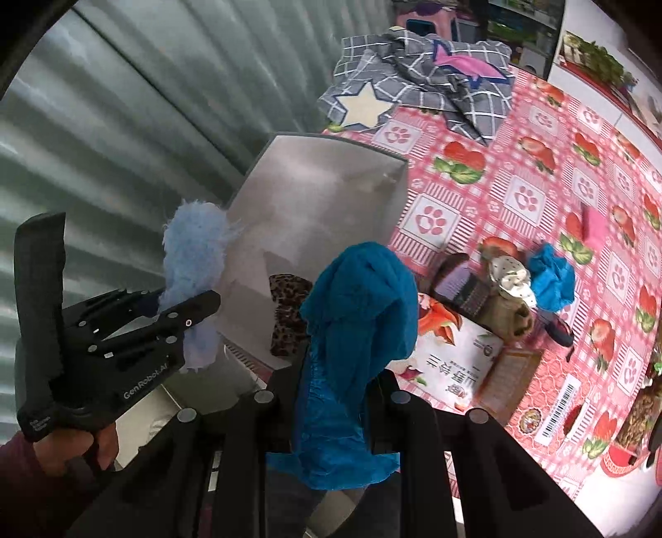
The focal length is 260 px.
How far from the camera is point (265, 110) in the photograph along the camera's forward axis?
70.9cm

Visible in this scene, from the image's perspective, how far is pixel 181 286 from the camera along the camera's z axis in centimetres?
16.7

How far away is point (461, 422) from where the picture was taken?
6.8 centimetres

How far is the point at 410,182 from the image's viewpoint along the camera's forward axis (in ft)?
1.197

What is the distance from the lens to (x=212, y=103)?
53.3cm

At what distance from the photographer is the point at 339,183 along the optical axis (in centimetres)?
38.7

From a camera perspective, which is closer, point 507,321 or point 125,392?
point 125,392

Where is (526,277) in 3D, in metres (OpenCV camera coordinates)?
(0.244, -0.006, 0.256)

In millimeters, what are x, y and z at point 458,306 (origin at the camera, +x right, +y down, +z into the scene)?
(147, 28, 274)

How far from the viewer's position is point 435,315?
25.7 centimetres

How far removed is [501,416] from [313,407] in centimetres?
17.2

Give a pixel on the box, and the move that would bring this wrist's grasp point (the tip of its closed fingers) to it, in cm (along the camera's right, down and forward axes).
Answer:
[327, 182], offset (-1.1, -19.8, 26.4)

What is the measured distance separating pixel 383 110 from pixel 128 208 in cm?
65.6

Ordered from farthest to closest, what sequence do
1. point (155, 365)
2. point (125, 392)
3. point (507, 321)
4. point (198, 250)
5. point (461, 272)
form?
point (461, 272), point (507, 321), point (198, 250), point (155, 365), point (125, 392)

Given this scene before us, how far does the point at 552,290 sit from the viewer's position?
24.3cm

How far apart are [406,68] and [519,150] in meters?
0.253

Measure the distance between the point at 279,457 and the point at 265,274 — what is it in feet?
1.040

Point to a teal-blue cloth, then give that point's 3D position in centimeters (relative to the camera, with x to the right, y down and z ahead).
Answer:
[356,306], at (0.9, 0.9, 9.5)

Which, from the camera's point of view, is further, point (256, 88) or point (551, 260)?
point (256, 88)
